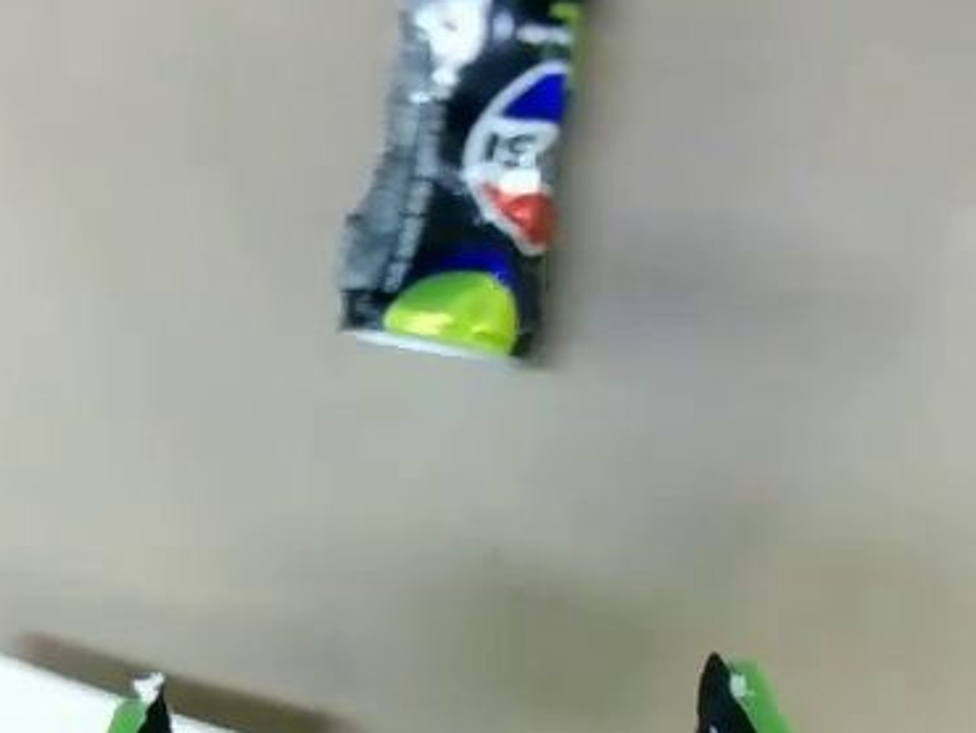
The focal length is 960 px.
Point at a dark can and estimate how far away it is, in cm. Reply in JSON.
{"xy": [470, 146], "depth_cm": 22.0}
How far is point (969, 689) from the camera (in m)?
0.230
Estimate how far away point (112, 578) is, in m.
0.309
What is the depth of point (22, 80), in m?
0.307
